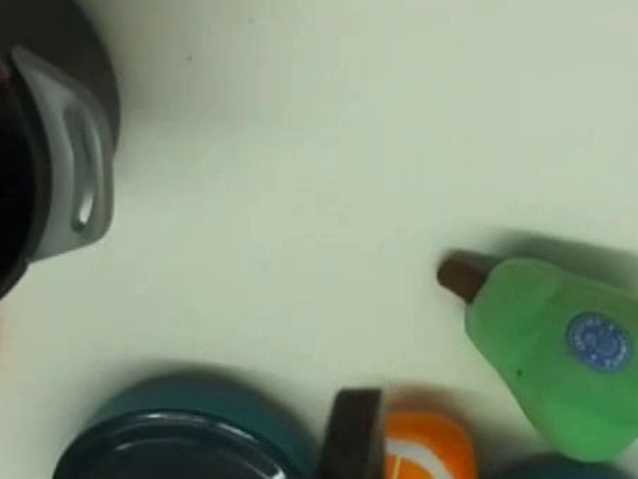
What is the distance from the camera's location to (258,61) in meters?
0.375

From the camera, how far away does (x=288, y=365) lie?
0.428 meters

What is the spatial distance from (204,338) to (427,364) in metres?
0.091

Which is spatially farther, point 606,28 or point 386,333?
point 386,333

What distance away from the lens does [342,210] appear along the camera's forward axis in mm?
395

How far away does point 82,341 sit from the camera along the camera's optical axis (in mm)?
435

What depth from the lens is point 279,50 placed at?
372 mm

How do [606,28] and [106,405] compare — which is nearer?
[606,28]

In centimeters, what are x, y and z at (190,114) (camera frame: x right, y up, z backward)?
(-4.5, 4.5, -38.7)

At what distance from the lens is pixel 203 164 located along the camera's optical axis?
1.295 feet

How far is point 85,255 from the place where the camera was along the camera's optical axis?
1.371 feet

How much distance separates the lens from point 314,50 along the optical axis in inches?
14.58

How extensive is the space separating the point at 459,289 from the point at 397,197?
0.043 m

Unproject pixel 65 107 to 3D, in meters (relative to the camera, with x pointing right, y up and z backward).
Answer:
(-0.071, 0.037, -0.308)

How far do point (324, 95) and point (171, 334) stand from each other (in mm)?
121

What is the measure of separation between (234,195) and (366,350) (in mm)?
83

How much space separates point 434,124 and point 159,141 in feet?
0.332

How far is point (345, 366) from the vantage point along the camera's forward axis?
42.5cm

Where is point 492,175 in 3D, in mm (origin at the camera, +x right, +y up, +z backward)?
(65, 24, -382)

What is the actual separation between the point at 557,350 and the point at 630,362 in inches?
1.03
